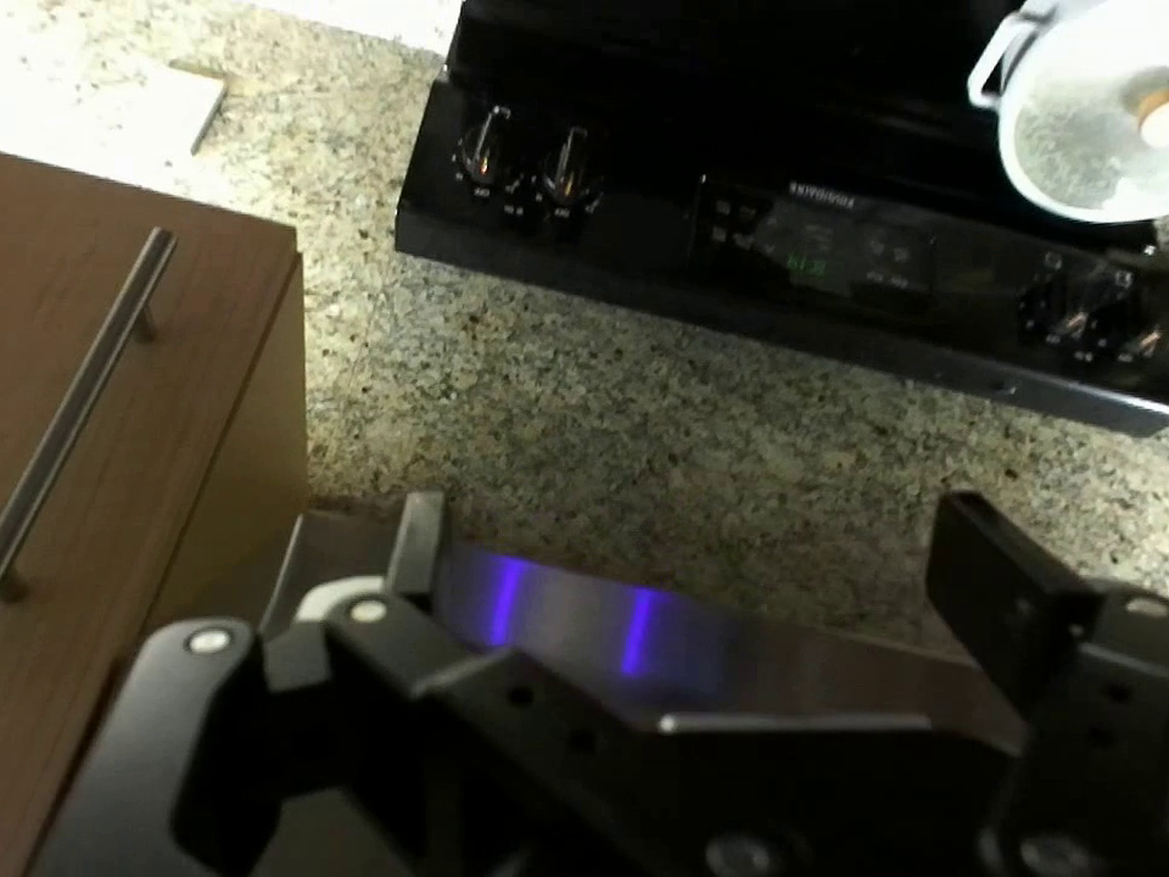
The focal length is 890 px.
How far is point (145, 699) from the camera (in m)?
0.097
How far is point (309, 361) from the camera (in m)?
0.771
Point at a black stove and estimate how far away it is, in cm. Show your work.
Pixel: (715, 168)
Edges: (447, 64), (1155, 241)
Size in pixels = √((1155 − 447)² + (241 − 64)²) = 730 px
Physical size ≈ 73.8 cm
Depth = focal length × physical size / size in pixels = 890 × 73.8 / 730 = 90.0 cm
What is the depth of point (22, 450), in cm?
37.3
